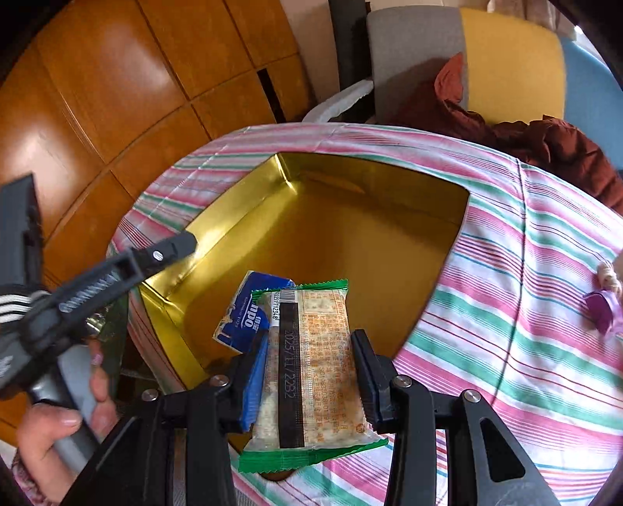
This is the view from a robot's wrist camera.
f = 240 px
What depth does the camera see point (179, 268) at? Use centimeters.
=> In this image, the depth of point (179, 268) is roughly 28.1 cm.
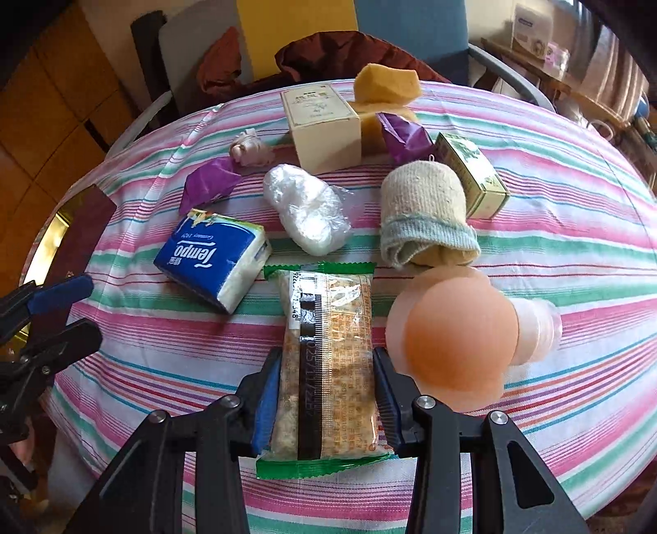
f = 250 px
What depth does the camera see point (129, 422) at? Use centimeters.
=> In this image, the depth of point (129, 422) is roughly 12.3 cm.
